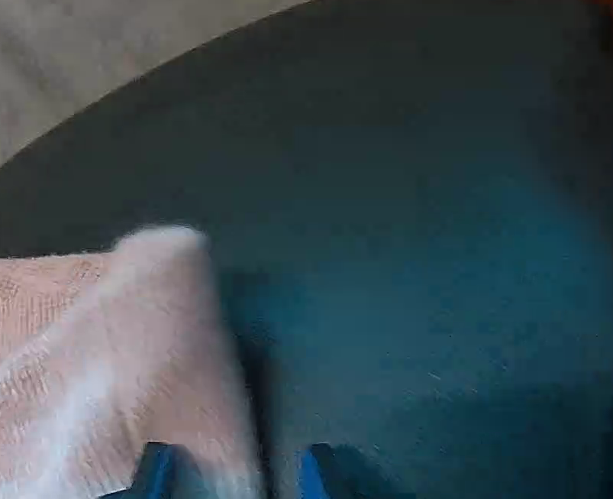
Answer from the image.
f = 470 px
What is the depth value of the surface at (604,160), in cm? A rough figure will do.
roughly 16 cm
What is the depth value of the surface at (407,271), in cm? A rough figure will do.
roughly 16 cm
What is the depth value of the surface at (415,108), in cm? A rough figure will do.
roughly 20 cm
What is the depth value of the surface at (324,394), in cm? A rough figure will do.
roughly 14 cm
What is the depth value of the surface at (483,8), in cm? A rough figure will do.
roughly 23 cm
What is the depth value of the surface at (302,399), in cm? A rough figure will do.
roughly 14 cm
